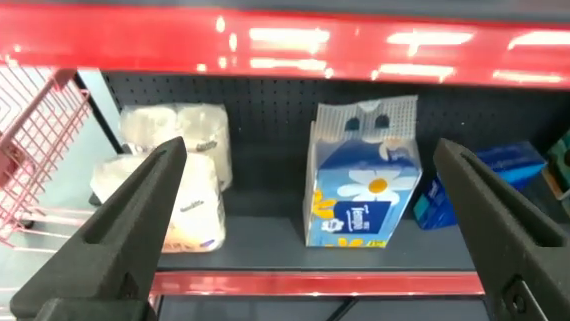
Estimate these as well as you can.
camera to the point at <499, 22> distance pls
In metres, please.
roughly 0.212 metres
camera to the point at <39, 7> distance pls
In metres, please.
roughly 0.201 metres
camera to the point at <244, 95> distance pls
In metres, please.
roughly 0.614 metres
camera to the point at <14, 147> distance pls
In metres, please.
roughly 0.442 metres
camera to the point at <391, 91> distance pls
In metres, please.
roughly 0.595 metres
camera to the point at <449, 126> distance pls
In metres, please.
roughly 0.662 metres
